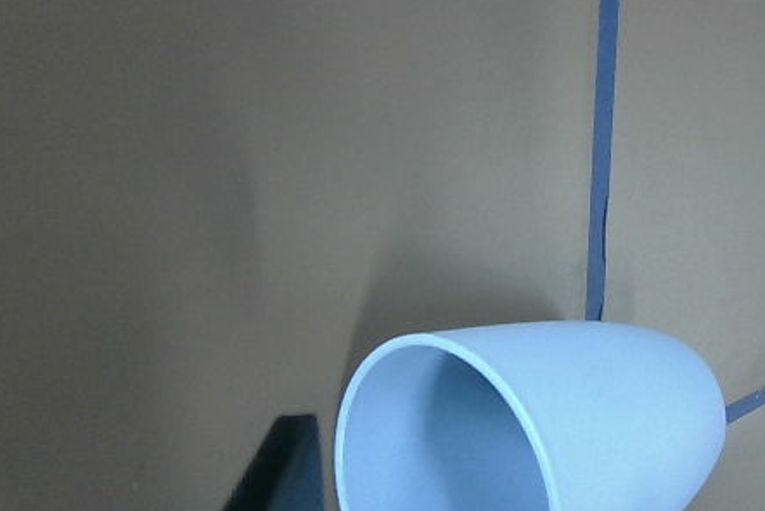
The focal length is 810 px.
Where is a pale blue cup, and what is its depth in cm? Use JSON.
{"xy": [468, 478], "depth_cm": 24.7}
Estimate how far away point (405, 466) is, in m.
0.236
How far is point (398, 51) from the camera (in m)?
0.217
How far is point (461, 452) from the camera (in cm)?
24.9
